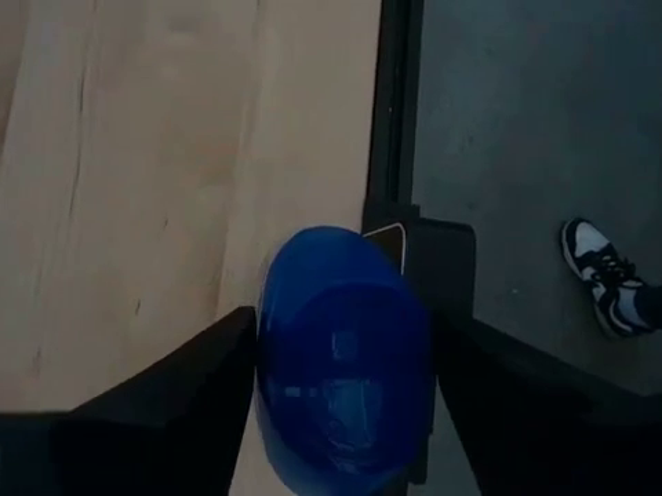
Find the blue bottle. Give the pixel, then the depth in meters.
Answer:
(341, 350), 0.094 meters

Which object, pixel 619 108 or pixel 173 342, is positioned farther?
pixel 619 108

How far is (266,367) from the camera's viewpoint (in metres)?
0.099

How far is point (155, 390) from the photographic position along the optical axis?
2.48 inches

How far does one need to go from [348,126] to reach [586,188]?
1.163 metres

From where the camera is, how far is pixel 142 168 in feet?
0.597

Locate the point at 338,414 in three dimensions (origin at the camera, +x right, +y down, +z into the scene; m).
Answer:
(0.001, 0.034, 0.092)

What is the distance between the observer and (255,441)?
0.584 ft

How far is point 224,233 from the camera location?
186 mm

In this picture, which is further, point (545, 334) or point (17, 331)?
point (545, 334)

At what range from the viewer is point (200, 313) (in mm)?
180

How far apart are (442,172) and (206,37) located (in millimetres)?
963

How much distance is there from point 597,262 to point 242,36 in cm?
109.1

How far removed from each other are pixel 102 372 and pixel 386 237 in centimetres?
12.1

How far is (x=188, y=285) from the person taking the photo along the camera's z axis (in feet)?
0.590

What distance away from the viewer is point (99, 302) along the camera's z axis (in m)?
0.172

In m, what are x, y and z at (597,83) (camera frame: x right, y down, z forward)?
(0.706, -0.437, 1.215)

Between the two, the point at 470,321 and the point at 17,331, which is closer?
the point at 470,321
